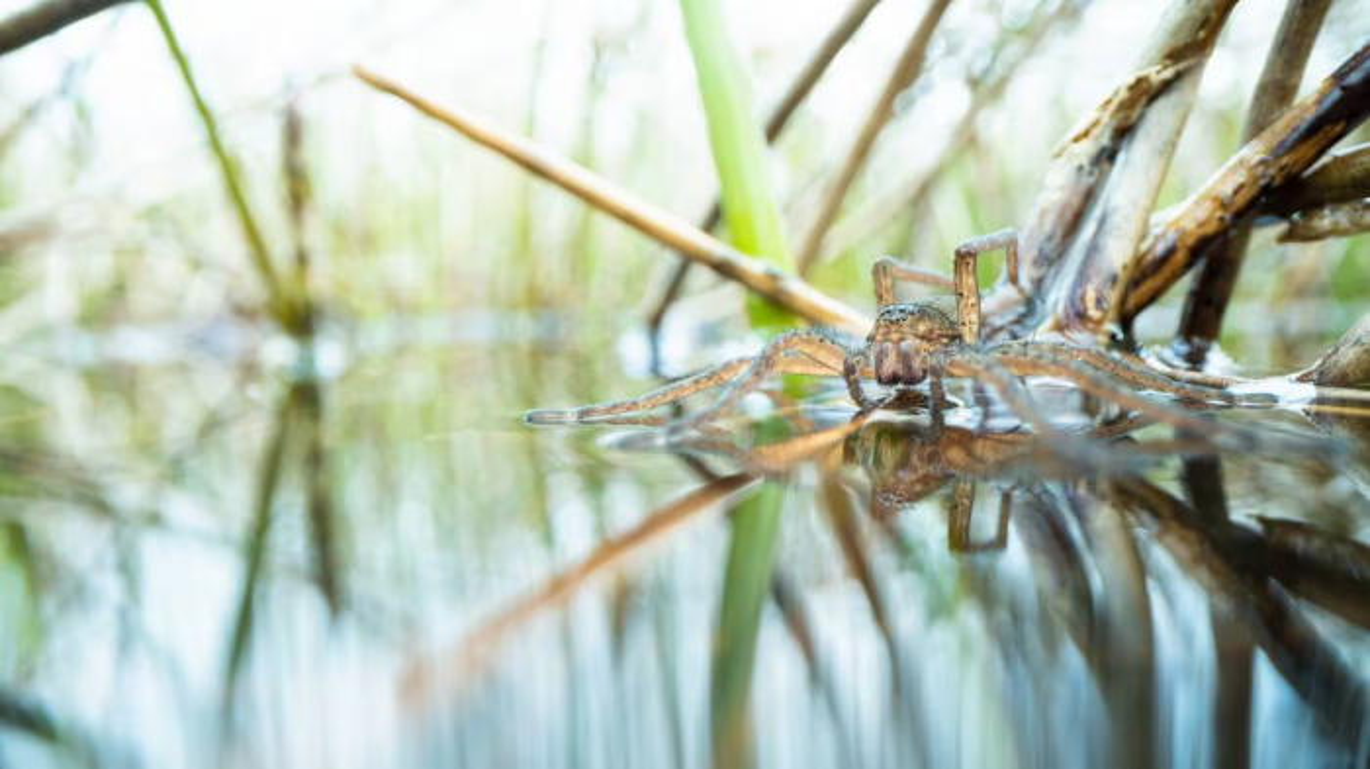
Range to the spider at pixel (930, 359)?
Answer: The range from the camera to the spider at pixel (930, 359) is 10.0 centimeters.
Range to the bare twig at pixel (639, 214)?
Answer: The range from the camera to the bare twig at pixel (639, 214) is 13.8 centimeters.
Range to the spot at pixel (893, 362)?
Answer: The range from the camera to the spot at pixel (893, 362) is 10.4 centimeters.
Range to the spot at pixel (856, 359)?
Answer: The range from the camera to the spot at pixel (856, 359) is 10.3 centimeters.
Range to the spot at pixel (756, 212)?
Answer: The range from the camera to the spot at pixel (756, 212) is 13.9 centimeters.
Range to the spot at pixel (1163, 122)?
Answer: The range from the camera to the spot at pixel (1163, 122) is 11.5 centimeters.
